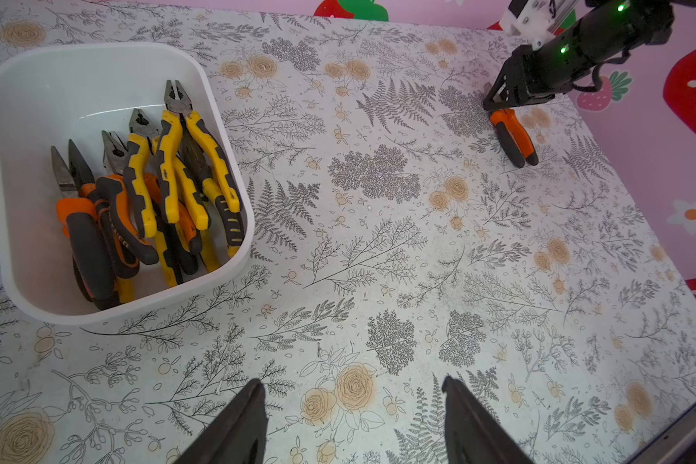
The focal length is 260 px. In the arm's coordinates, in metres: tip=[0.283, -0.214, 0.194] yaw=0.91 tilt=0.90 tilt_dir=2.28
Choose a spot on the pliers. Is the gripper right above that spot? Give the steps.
Pliers: at (165, 186)
Going straight down, the gripper lands at: (318, 369)
Gap right in the image: about -0.143 m
Gap up in the image: about 0.135 m
Image right, in the arm's axes = (cos(yaw), sin(yaw)) = (cos(0.91), sin(0.91)) = (0.614, 0.790)
Image up, in the arm's axes = (-sin(yaw), cos(yaw)) = (-0.790, 0.614)
Move = gap right * image right + gap up * image up = -0.143 * (0.614, 0.790) + 0.135 * (-0.790, 0.614) = (-0.194, -0.030) m
New position = tip + move = (0.283, -0.214) + (-0.194, -0.030) = (0.089, -0.244) m
Length of the move = sqrt((-0.194)^2 + (-0.030)^2) = 0.196 m
Lined up (within 0.02 m)? 0.196 >= 0.02, so no
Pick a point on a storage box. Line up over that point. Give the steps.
Storage box: at (81, 81)
Going straight down, the gripper lands at: (318, 369)
Gap right in the image: about -0.245 m
Gap up in the image: about 0.238 m
Image right, in the arm's axes = (cos(yaw), sin(yaw)) = (cos(0.91), sin(0.91)) = (0.614, 0.790)
Image up, in the arm's axes = (-sin(yaw), cos(yaw)) = (-0.790, 0.614)
Move = gap right * image right + gap up * image up = -0.245 * (0.614, 0.790) + 0.238 * (-0.790, 0.614) = (-0.338, -0.047) m
New position = tip + move = (0.283, -0.214) + (-0.338, -0.047) = (-0.055, -0.261) m
Length of the move = sqrt((-0.338)^2 + (-0.047)^2) = 0.341 m
Already lined up (within 0.02 m)? 0.341 >= 0.02, so no
